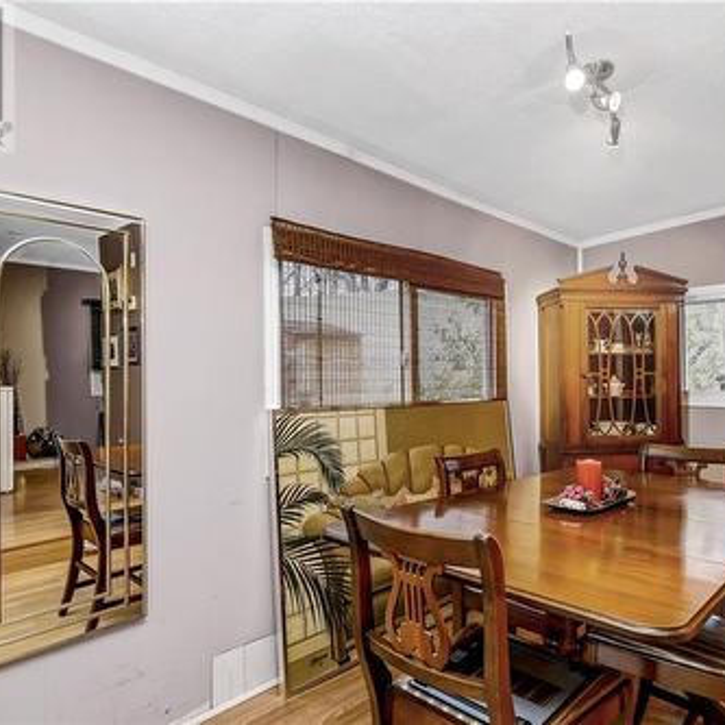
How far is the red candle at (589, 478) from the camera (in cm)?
203.1
